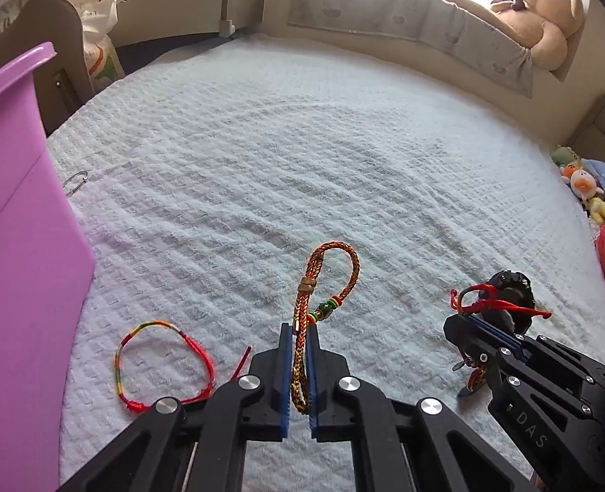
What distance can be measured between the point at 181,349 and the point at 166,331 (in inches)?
0.72

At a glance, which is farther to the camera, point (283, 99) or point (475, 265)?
point (283, 99)

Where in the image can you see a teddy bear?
(541, 14)

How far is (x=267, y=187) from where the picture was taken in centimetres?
27.0

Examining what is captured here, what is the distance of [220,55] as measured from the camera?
0.58m

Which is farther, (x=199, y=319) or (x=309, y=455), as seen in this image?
(x=199, y=319)

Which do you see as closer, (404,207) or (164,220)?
(164,220)

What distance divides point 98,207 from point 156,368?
0.19m

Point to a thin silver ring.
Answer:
(75, 183)

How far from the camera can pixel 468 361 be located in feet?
0.42

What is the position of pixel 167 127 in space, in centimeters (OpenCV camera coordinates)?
(-19.0, -17.2, 31.7)

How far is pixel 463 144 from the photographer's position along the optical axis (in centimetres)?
45.3

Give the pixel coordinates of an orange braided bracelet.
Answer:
(332, 265)

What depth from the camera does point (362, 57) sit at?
773 mm

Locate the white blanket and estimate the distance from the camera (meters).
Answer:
[298, 149], 0.319 meters

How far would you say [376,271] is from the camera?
8.89 inches

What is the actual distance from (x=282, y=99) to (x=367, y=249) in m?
0.32

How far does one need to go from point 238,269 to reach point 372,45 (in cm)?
112.0

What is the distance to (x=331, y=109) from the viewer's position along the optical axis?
1.320 feet

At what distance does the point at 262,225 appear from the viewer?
233mm

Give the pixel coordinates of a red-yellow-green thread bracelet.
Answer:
(160,360)

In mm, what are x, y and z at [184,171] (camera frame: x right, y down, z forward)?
(-130, -85, 266)
